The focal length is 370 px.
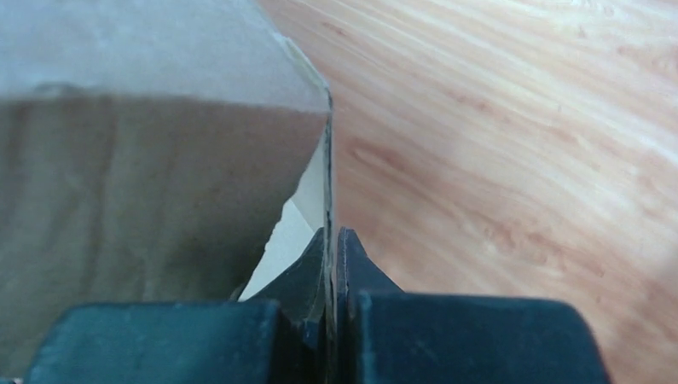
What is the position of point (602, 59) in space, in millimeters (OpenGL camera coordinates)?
(206, 103, -286)

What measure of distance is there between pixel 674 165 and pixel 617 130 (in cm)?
4.2

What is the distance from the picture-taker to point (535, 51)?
29.7 cm

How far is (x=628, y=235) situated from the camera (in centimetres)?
26.0

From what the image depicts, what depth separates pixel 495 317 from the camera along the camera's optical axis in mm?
33

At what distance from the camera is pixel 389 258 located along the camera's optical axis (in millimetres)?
290

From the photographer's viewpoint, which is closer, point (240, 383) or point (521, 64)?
point (240, 383)

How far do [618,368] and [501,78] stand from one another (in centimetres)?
22.5

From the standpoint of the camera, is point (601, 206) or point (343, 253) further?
point (601, 206)

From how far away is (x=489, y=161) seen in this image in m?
0.289

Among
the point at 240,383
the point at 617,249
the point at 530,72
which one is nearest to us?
the point at 240,383

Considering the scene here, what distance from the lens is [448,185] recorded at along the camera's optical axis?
0.292 m

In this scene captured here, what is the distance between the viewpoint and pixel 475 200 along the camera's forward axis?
28.5cm

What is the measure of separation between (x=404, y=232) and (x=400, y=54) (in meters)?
0.155

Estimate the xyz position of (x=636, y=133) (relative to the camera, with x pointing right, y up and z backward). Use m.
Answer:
(0.220, 0.043, -0.271)

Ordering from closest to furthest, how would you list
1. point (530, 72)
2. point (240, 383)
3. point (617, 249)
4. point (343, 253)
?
point (240, 383)
point (343, 253)
point (617, 249)
point (530, 72)

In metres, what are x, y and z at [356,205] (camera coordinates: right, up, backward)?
(0.015, -0.011, -0.303)

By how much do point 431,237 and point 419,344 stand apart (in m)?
0.264

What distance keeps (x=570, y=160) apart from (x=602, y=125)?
3.7 centimetres

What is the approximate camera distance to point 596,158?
273mm

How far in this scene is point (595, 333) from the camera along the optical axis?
0.829 ft

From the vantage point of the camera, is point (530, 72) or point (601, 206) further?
point (530, 72)

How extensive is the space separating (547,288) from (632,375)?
0.073 meters
